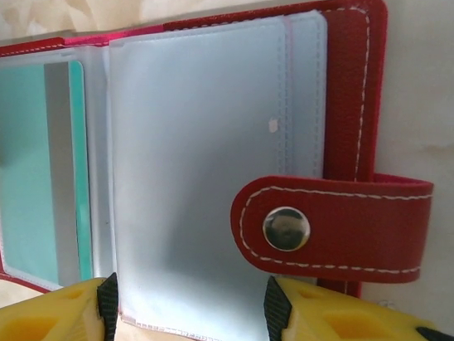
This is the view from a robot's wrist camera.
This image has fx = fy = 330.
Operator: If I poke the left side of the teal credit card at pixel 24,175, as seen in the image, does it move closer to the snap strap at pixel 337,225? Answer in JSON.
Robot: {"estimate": "yes"}
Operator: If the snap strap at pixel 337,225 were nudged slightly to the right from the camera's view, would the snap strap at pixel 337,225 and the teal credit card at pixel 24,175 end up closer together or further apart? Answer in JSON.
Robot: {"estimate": "further apart"}
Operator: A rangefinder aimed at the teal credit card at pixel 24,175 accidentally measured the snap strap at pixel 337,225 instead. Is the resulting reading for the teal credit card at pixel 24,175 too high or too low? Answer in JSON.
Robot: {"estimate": "too low"}
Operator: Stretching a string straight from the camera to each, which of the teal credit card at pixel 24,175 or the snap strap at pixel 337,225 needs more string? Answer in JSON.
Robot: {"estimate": "the teal credit card"}
